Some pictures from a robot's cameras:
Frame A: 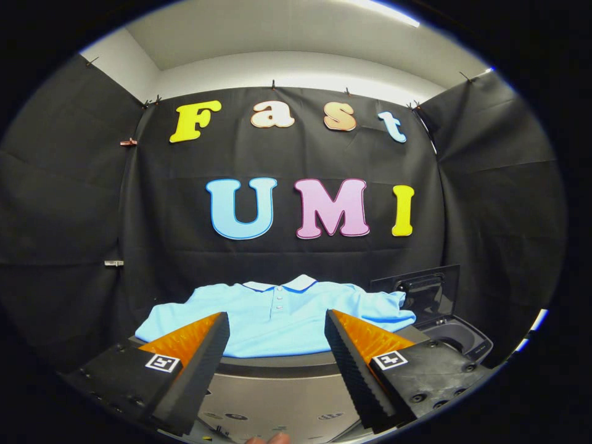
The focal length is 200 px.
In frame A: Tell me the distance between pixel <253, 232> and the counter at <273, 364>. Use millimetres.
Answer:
766
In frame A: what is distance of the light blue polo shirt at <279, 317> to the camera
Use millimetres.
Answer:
266
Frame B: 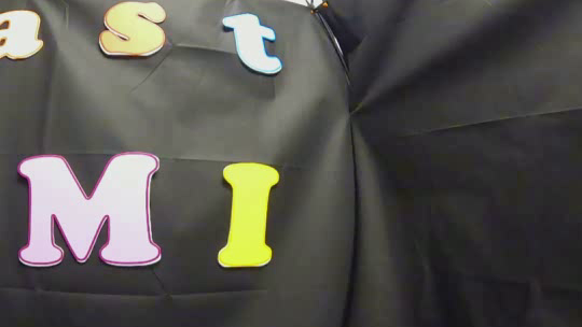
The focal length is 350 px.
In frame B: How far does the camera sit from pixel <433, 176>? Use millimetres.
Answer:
890
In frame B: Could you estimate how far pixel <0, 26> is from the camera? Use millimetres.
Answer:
725
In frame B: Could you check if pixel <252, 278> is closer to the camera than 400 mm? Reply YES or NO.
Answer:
NO
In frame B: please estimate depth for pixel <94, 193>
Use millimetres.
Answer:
755
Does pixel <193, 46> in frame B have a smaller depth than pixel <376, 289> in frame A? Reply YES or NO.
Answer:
NO
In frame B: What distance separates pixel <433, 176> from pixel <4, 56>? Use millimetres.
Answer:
1211
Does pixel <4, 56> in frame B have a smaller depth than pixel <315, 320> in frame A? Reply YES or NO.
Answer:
NO
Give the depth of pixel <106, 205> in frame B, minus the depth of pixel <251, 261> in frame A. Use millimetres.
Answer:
-120
